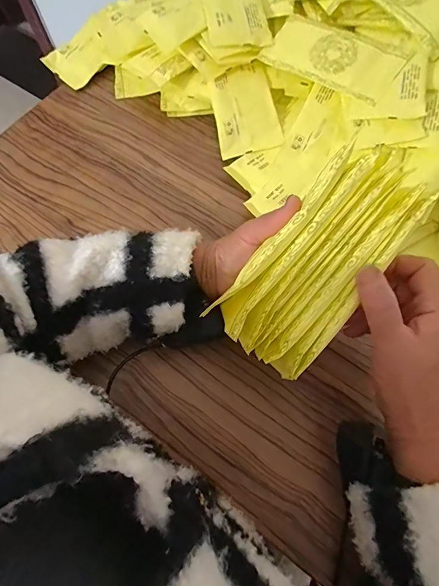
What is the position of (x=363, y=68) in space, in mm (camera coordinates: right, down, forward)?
(180, -280, 441)

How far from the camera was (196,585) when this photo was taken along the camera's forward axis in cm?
15.8

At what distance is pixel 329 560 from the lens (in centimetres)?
30.7

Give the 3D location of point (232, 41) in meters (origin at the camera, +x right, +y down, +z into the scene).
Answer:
(0.017, -0.341, 0.483)

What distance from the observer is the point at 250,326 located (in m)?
0.255

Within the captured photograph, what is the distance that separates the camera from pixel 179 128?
52.0 centimetres

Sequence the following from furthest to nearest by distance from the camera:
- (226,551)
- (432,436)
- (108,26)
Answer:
(108,26) > (432,436) > (226,551)

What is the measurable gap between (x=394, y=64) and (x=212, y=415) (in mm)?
471

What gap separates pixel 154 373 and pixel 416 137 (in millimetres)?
407

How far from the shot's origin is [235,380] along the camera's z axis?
387mm

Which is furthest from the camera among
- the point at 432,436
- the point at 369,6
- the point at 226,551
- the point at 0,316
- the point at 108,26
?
the point at 108,26

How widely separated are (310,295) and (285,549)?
0.246 metres

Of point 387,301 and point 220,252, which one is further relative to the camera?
point 220,252

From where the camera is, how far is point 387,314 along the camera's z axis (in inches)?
9.48

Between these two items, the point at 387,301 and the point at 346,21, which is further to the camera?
the point at 346,21

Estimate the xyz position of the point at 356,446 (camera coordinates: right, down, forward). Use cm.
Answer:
(11.0, 12.4, 28.5)

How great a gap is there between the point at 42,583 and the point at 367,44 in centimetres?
59.5

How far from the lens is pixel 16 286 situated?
30.7cm

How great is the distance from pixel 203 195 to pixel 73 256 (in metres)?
0.204

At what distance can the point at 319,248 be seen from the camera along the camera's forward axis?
25.2cm

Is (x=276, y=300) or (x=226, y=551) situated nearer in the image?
(x=226, y=551)

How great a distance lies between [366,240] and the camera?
0.831 ft

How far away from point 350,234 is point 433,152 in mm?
258
